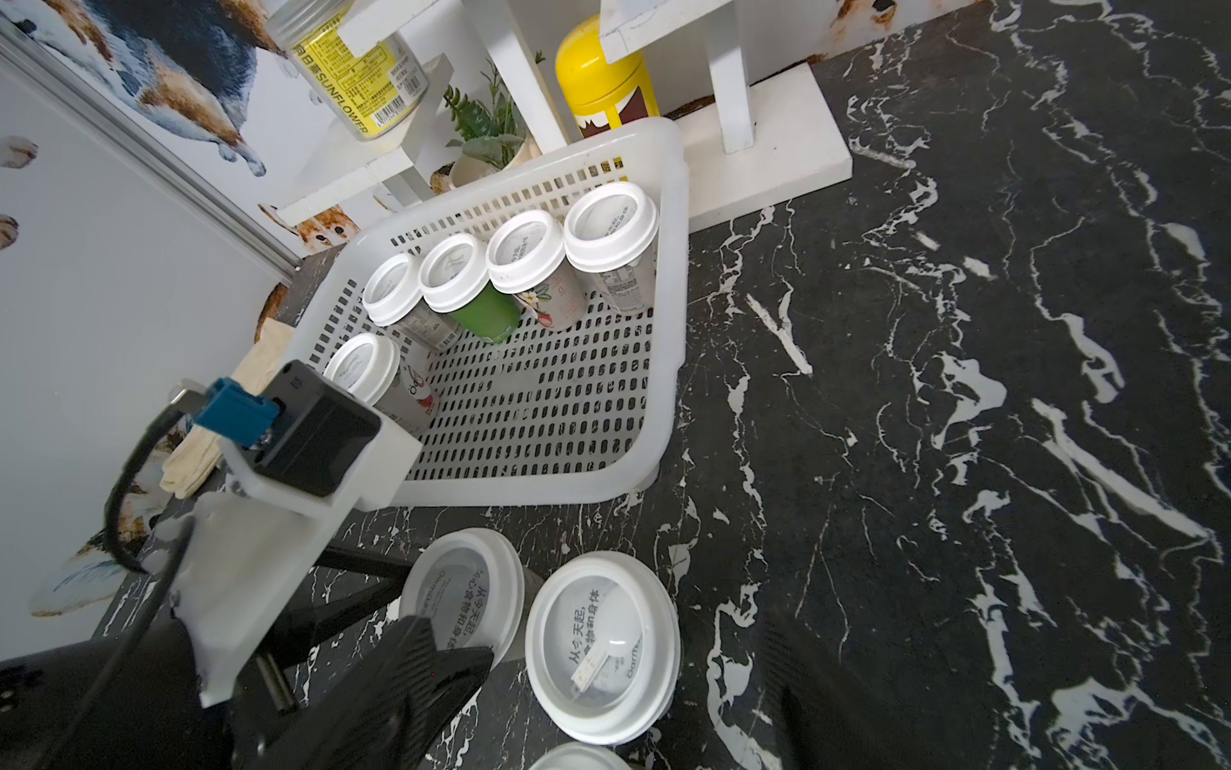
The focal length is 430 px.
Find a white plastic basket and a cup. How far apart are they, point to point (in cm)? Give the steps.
White plastic basket: pixel (553, 423), depth ≈ 35.0 cm
Cup: pixel (532, 274), depth ≈ 32.8 cm
Offset in the image plane ≈ 10.9 cm
Depth offset = 35.0 − 32.8 = 2.2 cm
Straight-line distance = √(offset in the image plane² + depth offset²) = √(10.9² + 2.2²) = 11.1 cm
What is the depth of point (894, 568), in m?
0.22
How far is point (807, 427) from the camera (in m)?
0.27
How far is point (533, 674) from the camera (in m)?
0.20
